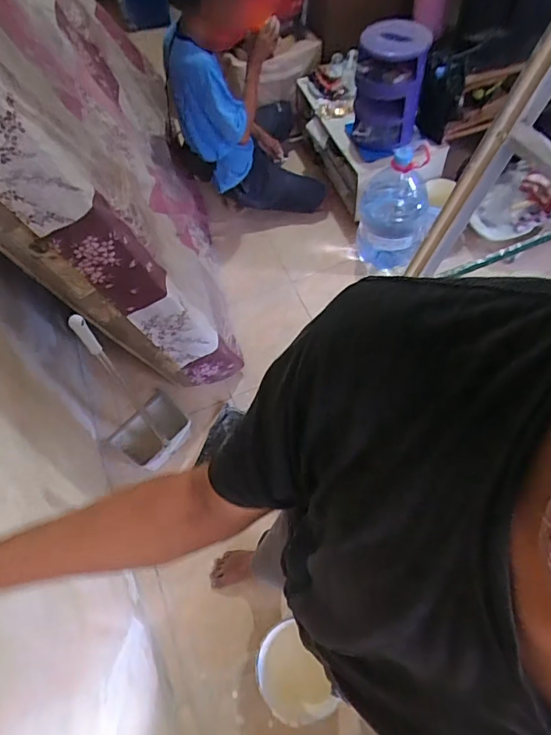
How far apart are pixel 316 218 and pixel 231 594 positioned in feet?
4.513

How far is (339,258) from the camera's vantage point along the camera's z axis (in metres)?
1.775

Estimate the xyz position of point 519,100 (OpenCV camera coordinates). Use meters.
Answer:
(0.299, -0.327, 0.574)

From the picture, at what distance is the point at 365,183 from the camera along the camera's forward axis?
1.738 m

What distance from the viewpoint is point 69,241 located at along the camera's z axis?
0.977 m

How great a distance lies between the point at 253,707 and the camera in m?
1.151

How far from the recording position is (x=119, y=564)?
429 millimetres

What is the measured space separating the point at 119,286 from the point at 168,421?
1.997 ft

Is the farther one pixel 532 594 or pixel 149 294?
pixel 149 294

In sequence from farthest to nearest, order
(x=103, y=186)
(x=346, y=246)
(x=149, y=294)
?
(x=346, y=246) > (x=149, y=294) > (x=103, y=186)

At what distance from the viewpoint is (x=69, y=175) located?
898 millimetres

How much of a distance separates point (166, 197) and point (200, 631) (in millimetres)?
1293

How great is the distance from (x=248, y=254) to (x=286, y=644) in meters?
1.284

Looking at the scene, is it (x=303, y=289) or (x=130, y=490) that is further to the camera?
(x=303, y=289)

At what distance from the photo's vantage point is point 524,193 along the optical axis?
160.3 centimetres

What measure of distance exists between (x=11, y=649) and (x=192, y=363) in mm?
869

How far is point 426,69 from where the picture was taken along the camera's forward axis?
1.496 m

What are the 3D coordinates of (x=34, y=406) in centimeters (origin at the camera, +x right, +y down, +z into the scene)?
(-66.5, 10.7, 129.4)

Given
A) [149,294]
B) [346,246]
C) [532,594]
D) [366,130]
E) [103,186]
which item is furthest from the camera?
[346,246]

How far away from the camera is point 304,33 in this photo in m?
1.759

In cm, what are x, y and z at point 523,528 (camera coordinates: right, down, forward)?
(10.3, 6.7, 19.4)

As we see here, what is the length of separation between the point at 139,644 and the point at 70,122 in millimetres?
1243
